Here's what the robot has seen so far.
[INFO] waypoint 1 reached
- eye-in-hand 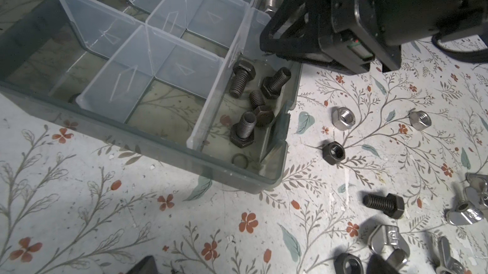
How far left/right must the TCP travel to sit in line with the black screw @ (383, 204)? right by 12.4 cm
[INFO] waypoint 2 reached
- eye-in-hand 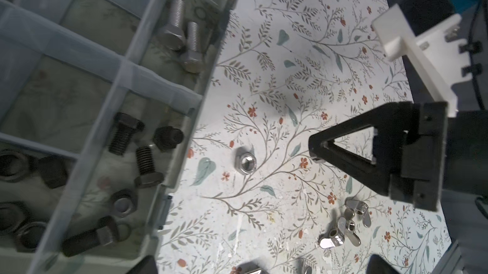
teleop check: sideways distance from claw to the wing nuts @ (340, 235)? right by 11.9 cm
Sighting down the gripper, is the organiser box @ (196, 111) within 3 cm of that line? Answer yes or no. no
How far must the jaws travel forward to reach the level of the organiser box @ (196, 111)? around 12.9 cm
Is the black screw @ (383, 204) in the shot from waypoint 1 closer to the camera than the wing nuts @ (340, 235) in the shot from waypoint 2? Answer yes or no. yes
